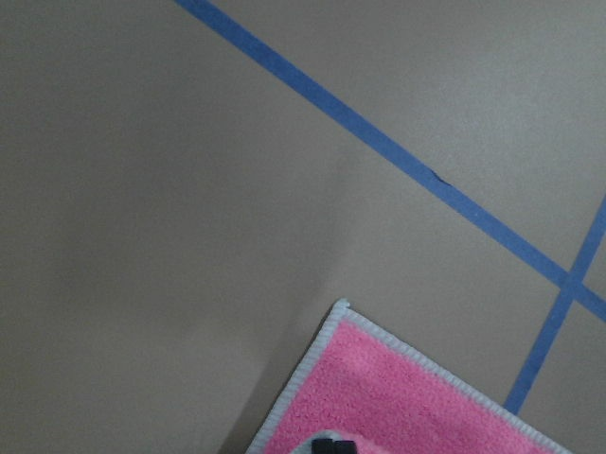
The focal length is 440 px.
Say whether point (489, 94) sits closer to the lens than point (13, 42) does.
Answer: No
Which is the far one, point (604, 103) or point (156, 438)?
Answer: Point (604, 103)
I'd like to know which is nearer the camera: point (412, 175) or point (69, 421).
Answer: Point (69, 421)
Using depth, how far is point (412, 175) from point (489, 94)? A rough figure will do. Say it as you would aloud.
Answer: Six centimetres
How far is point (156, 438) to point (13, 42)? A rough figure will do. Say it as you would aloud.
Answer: Eighteen centimetres
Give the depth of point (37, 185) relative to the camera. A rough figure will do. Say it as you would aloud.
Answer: Nineteen centimetres
